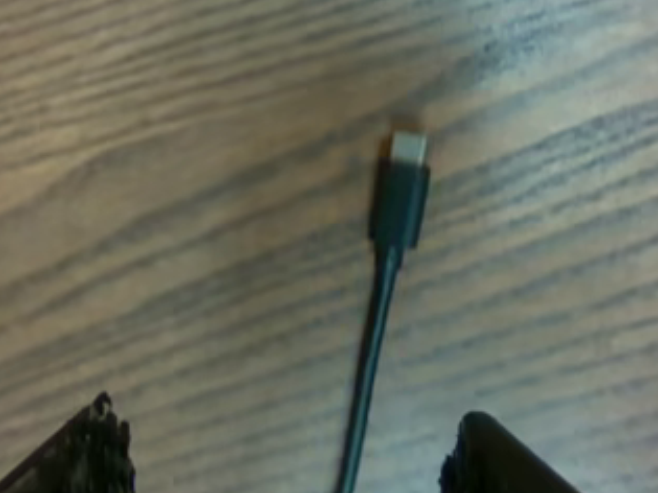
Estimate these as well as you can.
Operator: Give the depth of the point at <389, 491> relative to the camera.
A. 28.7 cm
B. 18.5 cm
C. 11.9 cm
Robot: B
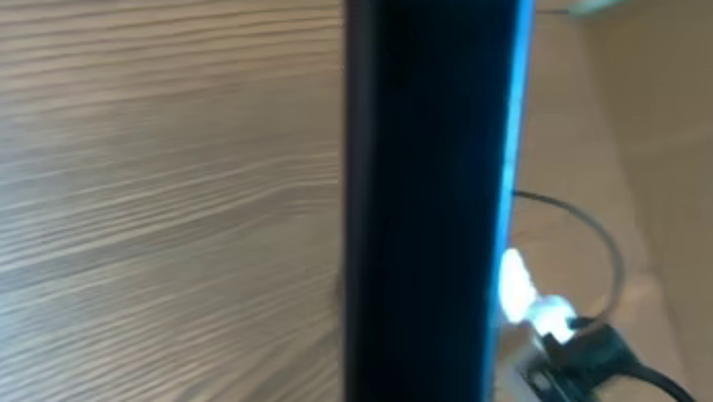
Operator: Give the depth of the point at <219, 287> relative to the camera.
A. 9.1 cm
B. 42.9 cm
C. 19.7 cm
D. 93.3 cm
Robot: B
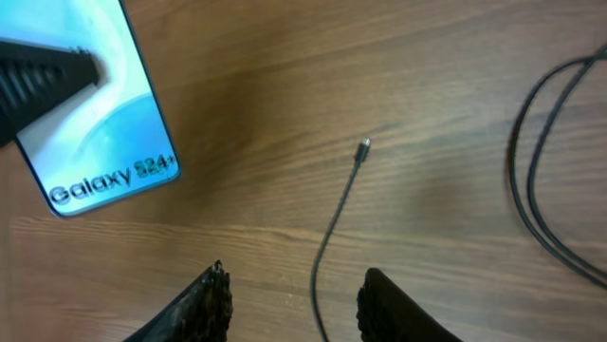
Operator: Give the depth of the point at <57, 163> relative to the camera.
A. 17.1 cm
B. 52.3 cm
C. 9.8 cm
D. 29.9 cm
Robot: A
